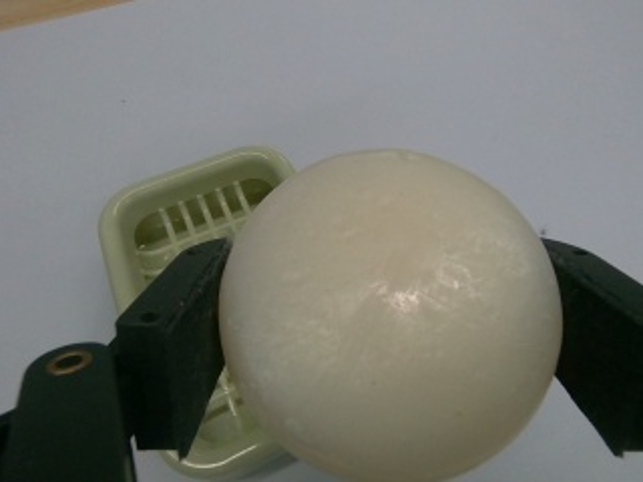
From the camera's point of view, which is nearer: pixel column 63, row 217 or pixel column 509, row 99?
pixel column 63, row 217
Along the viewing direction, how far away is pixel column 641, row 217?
around 0.220 m
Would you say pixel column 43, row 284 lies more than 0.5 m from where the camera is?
no
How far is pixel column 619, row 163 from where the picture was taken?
around 0.236 m
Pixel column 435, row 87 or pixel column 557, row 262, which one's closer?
pixel column 557, row 262
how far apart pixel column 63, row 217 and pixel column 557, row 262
around 0.222 m
